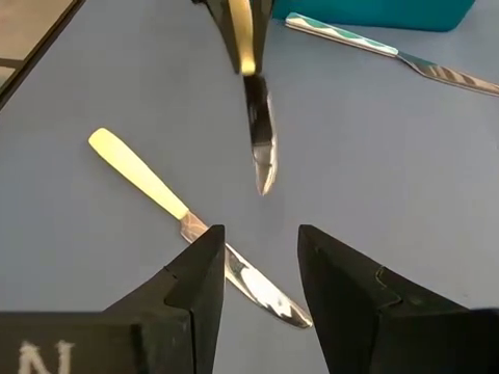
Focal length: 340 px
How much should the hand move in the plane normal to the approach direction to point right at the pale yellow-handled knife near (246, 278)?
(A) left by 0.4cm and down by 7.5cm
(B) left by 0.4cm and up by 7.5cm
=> (A) left by 0.4cm and down by 7.5cm
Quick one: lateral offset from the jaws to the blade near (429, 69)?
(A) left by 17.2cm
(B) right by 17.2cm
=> (B) right by 17.2cm
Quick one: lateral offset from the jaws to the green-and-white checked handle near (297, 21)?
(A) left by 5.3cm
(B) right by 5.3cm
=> (B) right by 5.3cm
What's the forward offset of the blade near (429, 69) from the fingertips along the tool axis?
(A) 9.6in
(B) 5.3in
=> (A) 9.6in
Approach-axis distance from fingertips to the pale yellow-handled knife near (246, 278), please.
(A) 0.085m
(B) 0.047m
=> (A) 0.085m
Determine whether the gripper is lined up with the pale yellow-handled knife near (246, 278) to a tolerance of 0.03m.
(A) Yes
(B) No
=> (B) No
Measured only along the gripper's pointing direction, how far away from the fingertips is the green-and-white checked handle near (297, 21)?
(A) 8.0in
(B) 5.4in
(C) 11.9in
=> (C) 11.9in
